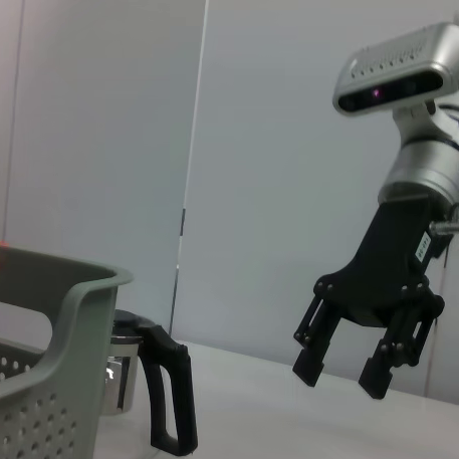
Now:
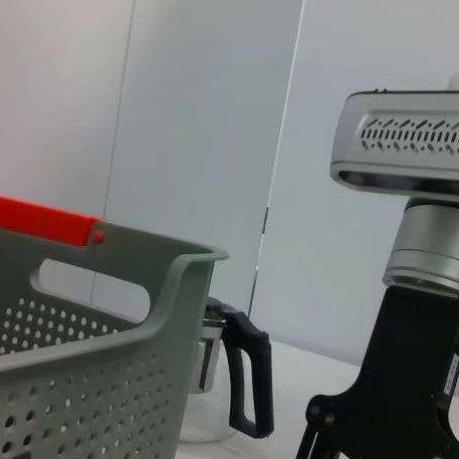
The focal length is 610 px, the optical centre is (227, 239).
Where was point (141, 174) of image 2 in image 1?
[44, 184]
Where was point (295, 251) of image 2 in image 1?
[215, 252]
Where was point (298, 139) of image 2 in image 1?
[211, 138]
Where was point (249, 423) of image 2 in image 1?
[172, 440]
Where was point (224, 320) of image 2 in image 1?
[140, 336]
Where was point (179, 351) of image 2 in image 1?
[82, 386]
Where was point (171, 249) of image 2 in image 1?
[71, 272]
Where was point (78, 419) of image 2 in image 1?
out of view
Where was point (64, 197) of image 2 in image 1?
out of view
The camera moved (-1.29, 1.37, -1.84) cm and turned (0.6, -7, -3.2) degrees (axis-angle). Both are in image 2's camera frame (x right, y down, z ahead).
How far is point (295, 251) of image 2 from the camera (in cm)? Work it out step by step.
Same point in image 1: (215, 252)
Lens distortion: small
Corrected for the turn = (215, 252) rotated by (-0.6, 7, 3.2) degrees = (289, 260)
Parallax in y = 260 - 251 = 9 px, too small to triangulate
Estimated depth ≈ 96.7 cm
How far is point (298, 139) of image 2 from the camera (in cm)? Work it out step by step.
Same point in image 1: (211, 138)
Lens distortion: small
Corrected for the turn = (211, 138) rotated by (-0.6, 7, 3.2) degrees = (291, 145)
Parallax in x = 291 - 298 = -7 px, too small to triangulate
Estimated depth ≈ 96.5 cm
